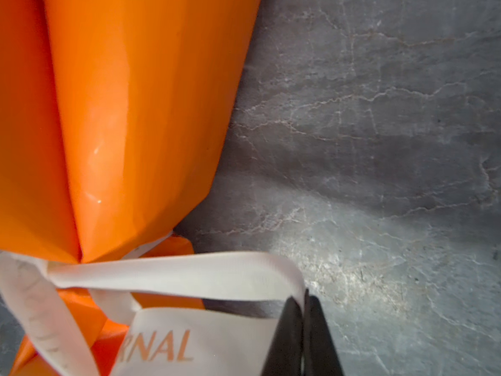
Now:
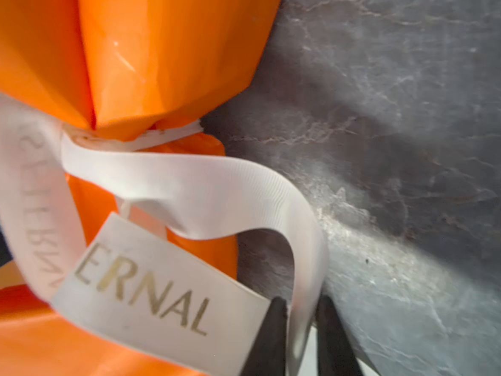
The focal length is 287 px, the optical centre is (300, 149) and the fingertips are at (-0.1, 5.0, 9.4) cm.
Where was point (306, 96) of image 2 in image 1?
[258, 194]
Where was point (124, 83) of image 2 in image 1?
[106, 225]
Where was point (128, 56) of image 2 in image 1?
[109, 206]
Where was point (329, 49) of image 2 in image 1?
[272, 159]
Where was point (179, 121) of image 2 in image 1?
[151, 237]
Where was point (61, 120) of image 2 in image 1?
[53, 261]
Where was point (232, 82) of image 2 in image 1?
[194, 197]
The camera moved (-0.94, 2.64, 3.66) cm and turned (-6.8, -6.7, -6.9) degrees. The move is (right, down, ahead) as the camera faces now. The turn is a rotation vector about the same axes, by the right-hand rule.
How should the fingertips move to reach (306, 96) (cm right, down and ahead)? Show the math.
Same point in image 1: (258, 194)
Lens distortion: small, but non-square pixels can throw off triangulation
Estimated depth ≈ 13.7 cm
Right of the camera = (x - centre x) · depth / focal length = (306 - 300) · 13.7 / 287 = 0.3 cm
Down from the camera = (y - centre y) · depth / focal length = (96 - 149) · 13.7 / 287 = -2.5 cm
From the fingertips = (right, down, depth) - fingertips = (0.3, -2.5, 13.7) - (-0.1, 5.0, 9.4) = (0.4, -7.5, 4.3) cm
Would closing now pinch that exact spot? no
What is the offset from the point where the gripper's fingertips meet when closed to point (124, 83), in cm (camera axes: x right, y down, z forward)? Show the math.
Same point in image 1: (106, 225)
Lens distortion: small, but non-square pixels can throw off triangulation
Estimated depth ≈ 9.2 cm
Right of the camera = (x - centre x) · depth / focal length = (124 - 300) · 9.2 / 287 = -5.6 cm
Down from the camera = (y - centre y) · depth / focal length = (83 - 149) · 9.2 / 287 = -2.1 cm
From the fingertips = (right, down, depth) - fingertips = (-5.6, -2.1, 9.2) - (-0.1, 5.0, 9.4) = (-5.5, -7.1, -0.2) cm
Would closing now pinch that exact spot? no
